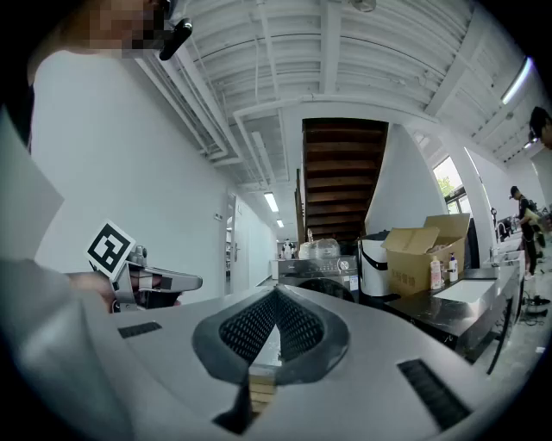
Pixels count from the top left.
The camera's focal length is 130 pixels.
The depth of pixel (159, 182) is 92 centimetres.
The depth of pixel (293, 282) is 90 centimetres.
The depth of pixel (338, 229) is 261 centimetres.
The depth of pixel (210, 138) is 140 centimetres.
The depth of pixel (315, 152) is 164 centimetres.
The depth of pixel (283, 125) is 135 centimetres.
